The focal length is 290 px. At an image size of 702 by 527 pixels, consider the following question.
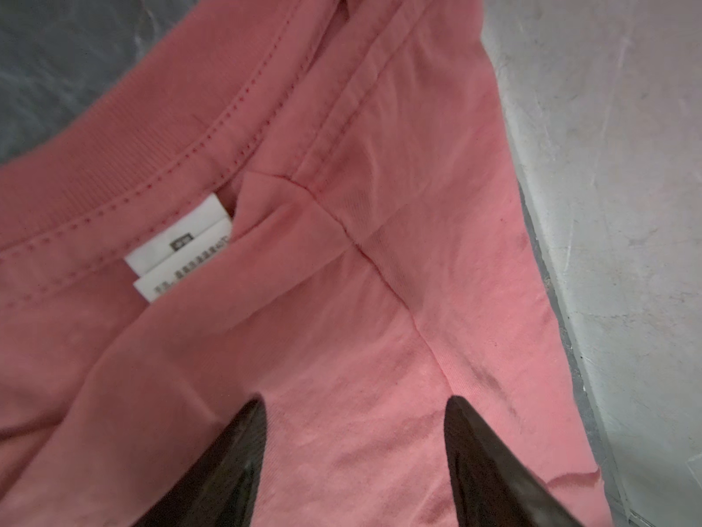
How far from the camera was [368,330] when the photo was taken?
112 mm

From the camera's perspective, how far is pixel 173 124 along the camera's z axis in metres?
0.072

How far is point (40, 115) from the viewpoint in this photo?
2.39 inches

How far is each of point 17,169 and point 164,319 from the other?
4.2cm

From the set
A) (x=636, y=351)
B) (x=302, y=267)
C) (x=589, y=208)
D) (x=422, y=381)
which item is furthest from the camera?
(x=636, y=351)

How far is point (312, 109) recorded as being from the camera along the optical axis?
8.9 cm

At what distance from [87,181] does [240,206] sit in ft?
0.108

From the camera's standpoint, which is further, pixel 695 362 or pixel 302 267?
pixel 695 362

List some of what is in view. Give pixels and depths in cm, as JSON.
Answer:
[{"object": "collar label", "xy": [177, 243], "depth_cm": 7.8}]

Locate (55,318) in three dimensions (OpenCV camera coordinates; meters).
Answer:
(-0.067, 0.012, 0.068)

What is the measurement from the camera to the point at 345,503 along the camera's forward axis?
0.411 feet

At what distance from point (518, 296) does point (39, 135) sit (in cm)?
18.7

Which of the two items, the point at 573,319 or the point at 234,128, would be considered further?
the point at 573,319

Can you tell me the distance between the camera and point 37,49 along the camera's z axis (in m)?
0.058

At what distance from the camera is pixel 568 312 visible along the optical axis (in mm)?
258

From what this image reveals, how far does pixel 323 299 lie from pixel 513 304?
0.363 ft

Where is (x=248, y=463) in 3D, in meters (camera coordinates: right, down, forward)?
(-0.028, 0.052, 0.085)

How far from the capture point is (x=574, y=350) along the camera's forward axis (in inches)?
10.58
